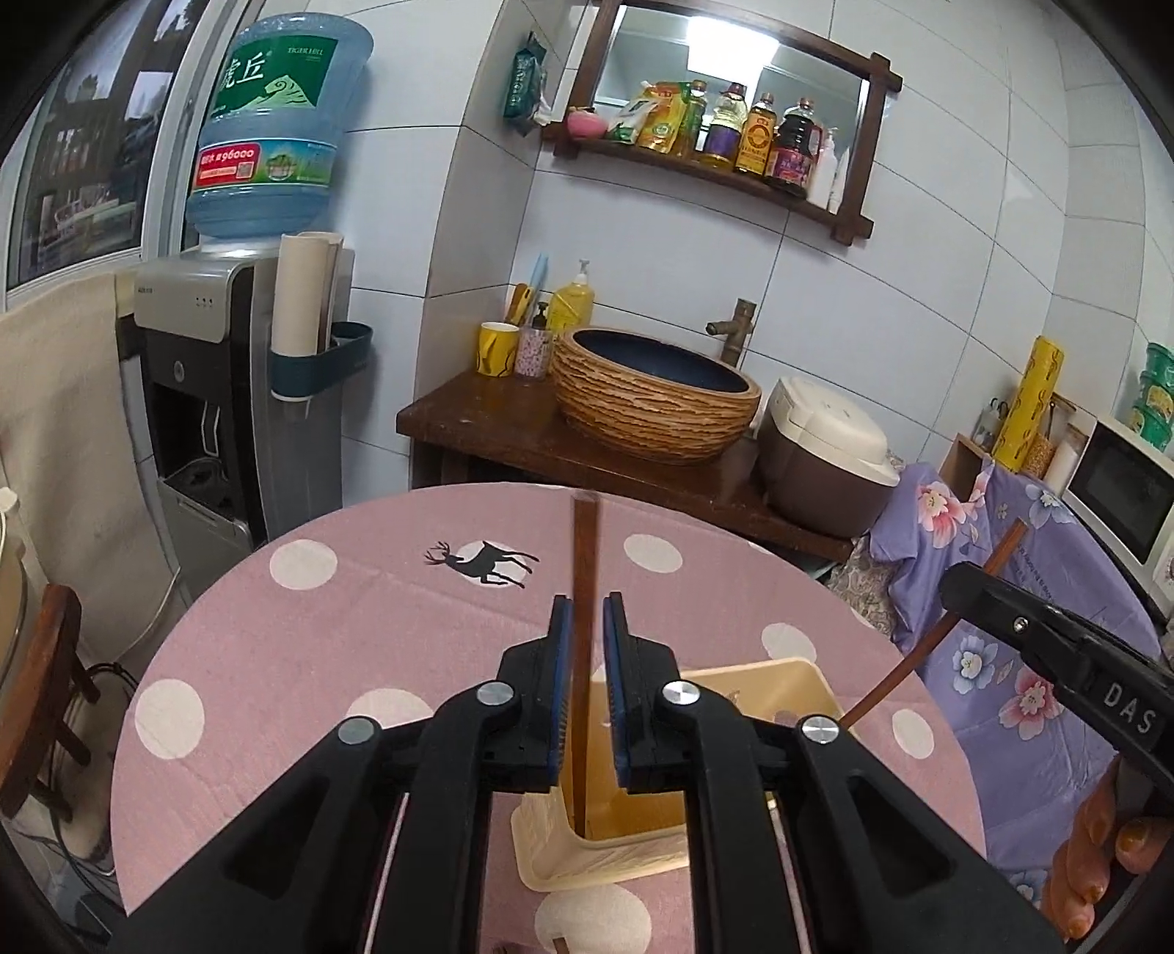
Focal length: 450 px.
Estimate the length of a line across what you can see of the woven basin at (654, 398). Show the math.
Actual size ≈ 33.4 cm
Edges: (552, 366), (744, 430)
Size in pixels = sqrt((744 - 552)^2 + (430 - 366)^2) = 202 px
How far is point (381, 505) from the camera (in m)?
0.467
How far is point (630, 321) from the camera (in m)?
0.995
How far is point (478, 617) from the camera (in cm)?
37.4
